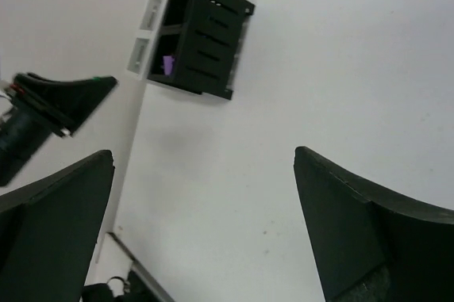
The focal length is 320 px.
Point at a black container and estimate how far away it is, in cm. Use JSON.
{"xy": [205, 17], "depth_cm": 53.1}
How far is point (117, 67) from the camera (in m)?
0.876
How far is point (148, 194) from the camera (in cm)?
76.1
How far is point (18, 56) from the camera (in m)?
0.731
